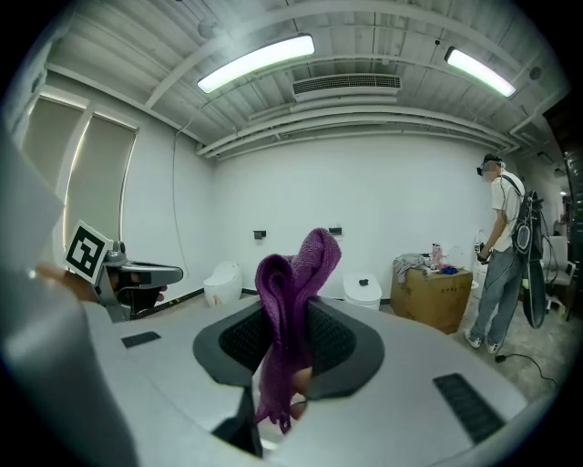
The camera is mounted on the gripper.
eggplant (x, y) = Eggplant not found.
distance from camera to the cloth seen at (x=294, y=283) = 10 centimeters.
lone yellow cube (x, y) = Not in the image.
